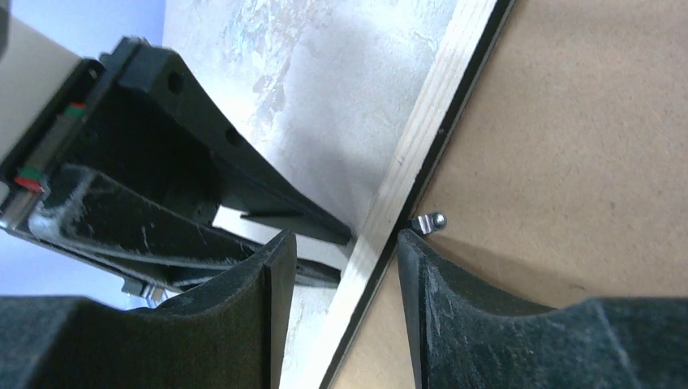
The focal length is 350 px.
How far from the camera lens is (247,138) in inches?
10.84

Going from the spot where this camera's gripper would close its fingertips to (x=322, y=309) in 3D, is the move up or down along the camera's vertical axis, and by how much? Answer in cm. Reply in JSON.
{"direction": "down", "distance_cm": 5.1}

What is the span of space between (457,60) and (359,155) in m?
0.07

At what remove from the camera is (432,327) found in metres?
0.09

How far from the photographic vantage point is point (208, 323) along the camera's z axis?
0.06 m

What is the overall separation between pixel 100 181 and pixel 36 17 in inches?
17.37

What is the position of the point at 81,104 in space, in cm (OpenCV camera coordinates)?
(-9.0, -3.2, 11.6)

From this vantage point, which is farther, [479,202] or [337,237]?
[337,237]

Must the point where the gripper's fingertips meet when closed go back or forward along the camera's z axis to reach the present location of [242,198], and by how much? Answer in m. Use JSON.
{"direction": "forward", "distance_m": 0.020}

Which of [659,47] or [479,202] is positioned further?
[479,202]

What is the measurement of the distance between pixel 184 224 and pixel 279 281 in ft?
0.15

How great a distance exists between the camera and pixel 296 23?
0.22 meters

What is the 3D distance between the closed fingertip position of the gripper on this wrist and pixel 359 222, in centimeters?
3.7

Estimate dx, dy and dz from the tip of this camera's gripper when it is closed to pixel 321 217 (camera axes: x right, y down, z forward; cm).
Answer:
(-1.2, -0.7, 2.2)

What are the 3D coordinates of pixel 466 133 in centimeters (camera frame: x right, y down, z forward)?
(4.4, -2.5, 13.2)

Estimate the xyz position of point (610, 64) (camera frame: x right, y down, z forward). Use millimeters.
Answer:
(75, -40, 101)

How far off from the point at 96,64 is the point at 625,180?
172 millimetres

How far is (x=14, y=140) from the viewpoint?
101mm

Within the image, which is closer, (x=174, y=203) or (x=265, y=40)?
(x=174, y=203)

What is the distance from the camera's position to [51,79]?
110 mm

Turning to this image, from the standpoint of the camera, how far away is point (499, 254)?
0.412 feet

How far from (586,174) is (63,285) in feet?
2.37

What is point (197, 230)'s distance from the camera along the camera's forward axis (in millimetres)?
133

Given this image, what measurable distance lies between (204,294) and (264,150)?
0.19 m

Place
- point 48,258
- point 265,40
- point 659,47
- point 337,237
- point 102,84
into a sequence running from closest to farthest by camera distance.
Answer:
point 659,47 < point 102,84 < point 337,237 < point 265,40 < point 48,258

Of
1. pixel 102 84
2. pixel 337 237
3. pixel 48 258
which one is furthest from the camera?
pixel 48 258

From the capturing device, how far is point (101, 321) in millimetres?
38
